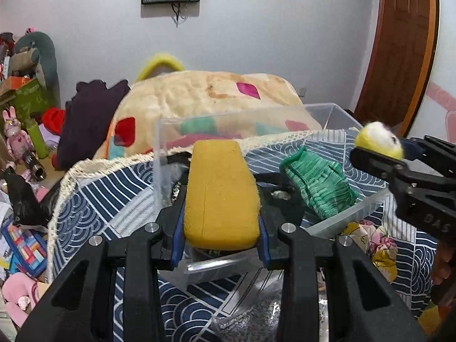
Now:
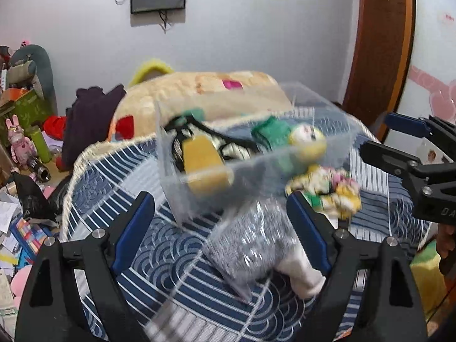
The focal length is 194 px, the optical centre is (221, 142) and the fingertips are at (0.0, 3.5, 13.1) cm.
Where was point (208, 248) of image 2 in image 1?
[220, 328]
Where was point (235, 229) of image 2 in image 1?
[255, 312]
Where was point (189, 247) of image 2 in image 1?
[195, 316]
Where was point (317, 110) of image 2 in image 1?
[348, 135]
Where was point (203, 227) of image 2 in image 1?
[214, 294]
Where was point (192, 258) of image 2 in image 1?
[198, 328]
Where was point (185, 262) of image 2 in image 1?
[190, 330]
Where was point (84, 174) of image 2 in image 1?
[69, 199]
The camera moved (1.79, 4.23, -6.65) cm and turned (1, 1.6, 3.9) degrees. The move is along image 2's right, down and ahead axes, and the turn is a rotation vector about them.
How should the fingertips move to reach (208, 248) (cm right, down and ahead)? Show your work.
Same point in image 1: (220, 328)
Lens distortion: too large to triangulate
Depth by eye ≈ 17.5 cm
Right of the camera ≈ -1.3 cm
Down from the camera ≈ 10.7 cm
From the fingertips = (right, down, depth) − fingertips = (-1.3, 10.7, 17.5) − (0.0, 3.5, 13.1) = (-1.3, 7.2, 4.4) cm
Between the fingers? no
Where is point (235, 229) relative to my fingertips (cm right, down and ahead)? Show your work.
Same point in image 1: (255, 312)
Lens distortion: too large to triangulate
Depth by eye ≈ 16.2 cm
Right of the camera ≈ 1.3 cm
Down from the camera ≈ 7.8 cm
From the fingertips = (right, down, depth) − fingertips = (1.3, 7.8, 16.2) − (0.0, 3.5, 13.1) = (1.3, 4.3, 3.1) cm
Between the fingers? no
